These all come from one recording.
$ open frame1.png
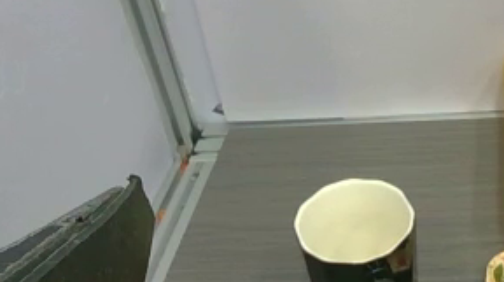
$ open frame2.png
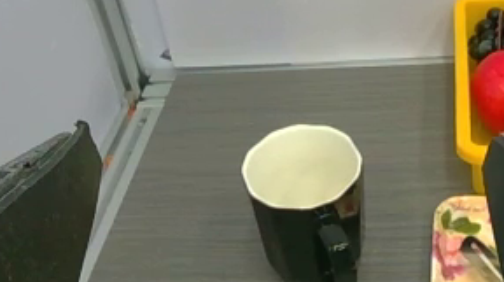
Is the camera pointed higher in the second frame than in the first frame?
No
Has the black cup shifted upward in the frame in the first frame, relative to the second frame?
No
